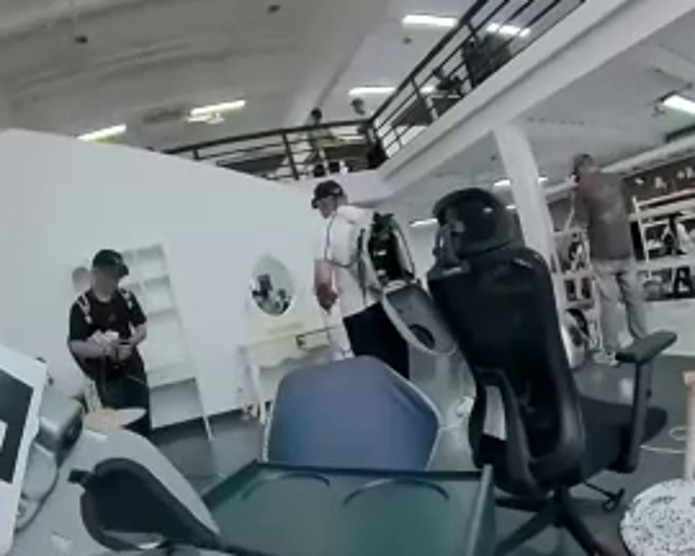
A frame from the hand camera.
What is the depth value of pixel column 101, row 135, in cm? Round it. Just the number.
663
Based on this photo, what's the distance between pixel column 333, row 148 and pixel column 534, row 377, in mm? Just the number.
5696
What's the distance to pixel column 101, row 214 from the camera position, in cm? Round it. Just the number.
323
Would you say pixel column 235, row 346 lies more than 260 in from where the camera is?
Nope
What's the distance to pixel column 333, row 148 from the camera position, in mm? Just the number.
6280
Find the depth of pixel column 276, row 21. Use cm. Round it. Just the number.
652
